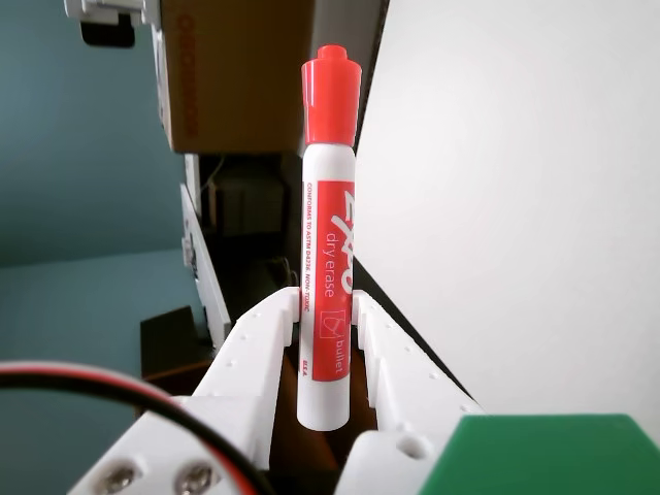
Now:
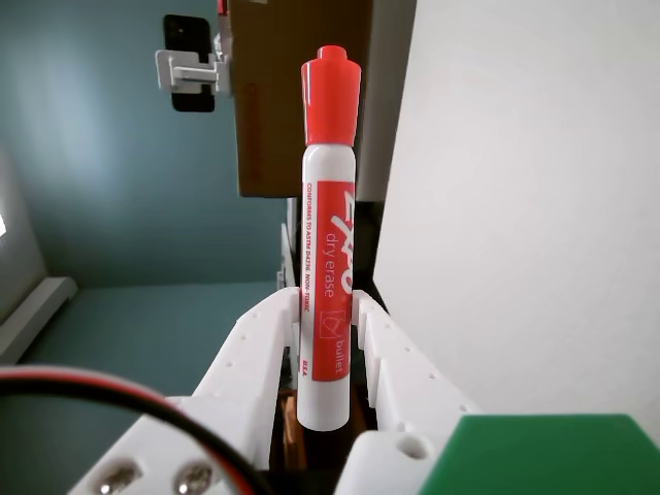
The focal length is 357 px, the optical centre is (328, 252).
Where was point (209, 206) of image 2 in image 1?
[103, 166]
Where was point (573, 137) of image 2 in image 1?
[590, 96]
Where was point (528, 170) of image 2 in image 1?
[541, 124]
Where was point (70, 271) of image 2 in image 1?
out of view
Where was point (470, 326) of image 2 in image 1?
[468, 264]
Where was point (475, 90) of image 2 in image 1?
[479, 49]
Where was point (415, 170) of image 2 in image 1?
[396, 125]
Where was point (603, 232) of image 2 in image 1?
[616, 174]
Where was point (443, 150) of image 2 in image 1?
[437, 105]
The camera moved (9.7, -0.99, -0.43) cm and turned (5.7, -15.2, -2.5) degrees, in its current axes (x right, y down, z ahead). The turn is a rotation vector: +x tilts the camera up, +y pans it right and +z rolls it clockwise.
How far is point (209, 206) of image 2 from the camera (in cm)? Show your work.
Same point in image 1: (103, 166)
Lens distortion: small
Corrected for the turn = (103, 166) rotated by (-5.7, 15.2, 2.5) degrees = (224, 204)
Parallax in x = 224 - 209 = 15 px
Pixels from centre = 224 - 328 = -104 px
Depth = (focal length × move right - pixels from centre × move ahead) / parallax = (357 × 9.7 - (-104) × (-0.43)) / 15 = (3462.9 - 44.72) / 15 = 3418.18 / 15 = 227.9 cm
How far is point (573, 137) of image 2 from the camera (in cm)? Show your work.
Same point in image 1: (590, 96)
Lens distortion: small
Corrected for the turn = (590, 96) rotated by (-5.7, 15.2, 2.5) degrees = (767, 115)
Parallax in x = 767 - 573 = 194 px
Pixels from centre = 767 - 328 = 439 px
Depth = (focal length × move right - pixels from centre × move ahead) / parallax = (357 × 9.7 - 439 × (-0.43)) / 194 = (3462.9 - (-188.77)) / 194 = 3651.67 / 194 = 18.8 cm
